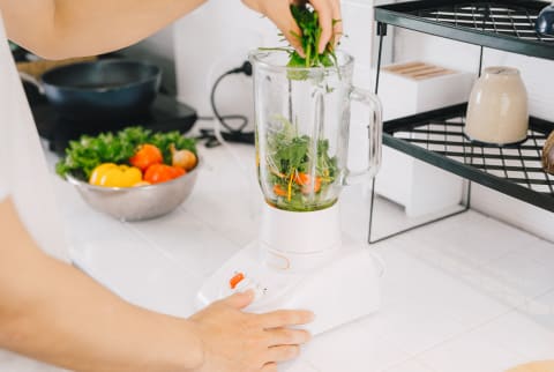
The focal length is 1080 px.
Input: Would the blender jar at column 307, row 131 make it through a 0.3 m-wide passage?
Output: Yes.
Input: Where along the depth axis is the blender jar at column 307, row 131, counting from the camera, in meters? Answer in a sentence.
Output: Measured from the camera, the blender jar at column 307, row 131 is 1.53 m away.
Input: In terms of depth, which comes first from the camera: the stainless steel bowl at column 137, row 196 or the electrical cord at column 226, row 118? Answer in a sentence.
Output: Of the stainless steel bowl at column 137, row 196 and the electrical cord at column 226, row 118, the one in front from the camera's view is the stainless steel bowl.
